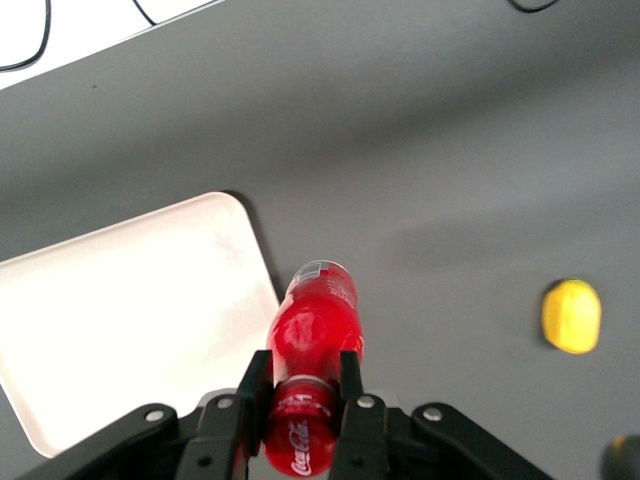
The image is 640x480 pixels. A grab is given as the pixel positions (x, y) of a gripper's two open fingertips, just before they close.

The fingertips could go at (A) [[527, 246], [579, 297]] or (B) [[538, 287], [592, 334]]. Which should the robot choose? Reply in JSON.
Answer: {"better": "B", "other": "finger_hits_object"}

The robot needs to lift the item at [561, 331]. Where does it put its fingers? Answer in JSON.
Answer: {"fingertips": [[527, 311], [601, 314]]}

